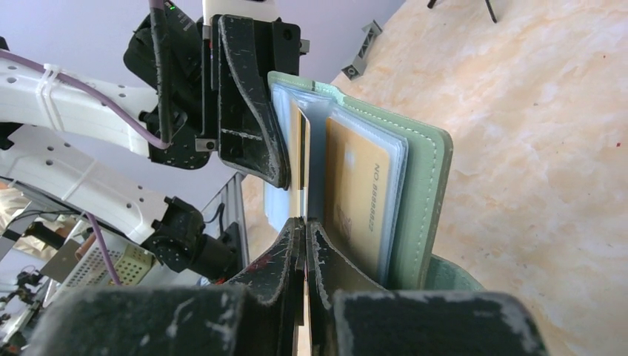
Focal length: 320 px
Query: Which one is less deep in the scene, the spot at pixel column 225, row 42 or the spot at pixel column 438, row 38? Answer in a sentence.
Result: In this photo, of the spot at pixel column 225, row 42 and the spot at pixel column 438, row 38, the one closer to the camera is the spot at pixel column 225, row 42.
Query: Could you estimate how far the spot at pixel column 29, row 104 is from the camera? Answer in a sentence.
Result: Along the camera's viewing axis, the spot at pixel column 29, row 104 is 32.1 cm out.
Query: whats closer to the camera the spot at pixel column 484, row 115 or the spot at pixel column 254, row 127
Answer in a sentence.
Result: Between the spot at pixel column 484, row 115 and the spot at pixel column 254, row 127, the lens is nearest to the spot at pixel column 254, row 127.
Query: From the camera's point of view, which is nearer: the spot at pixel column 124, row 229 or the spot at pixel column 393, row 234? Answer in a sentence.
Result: Between the spot at pixel column 124, row 229 and the spot at pixel column 393, row 234, the lens is nearest to the spot at pixel column 393, row 234.
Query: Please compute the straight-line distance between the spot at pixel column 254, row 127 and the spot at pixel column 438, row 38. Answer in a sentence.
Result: The straight-line distance between the spot at pixel column 254, row 127 and the spot at pixel column 438, row 38 is 40.0 cm.
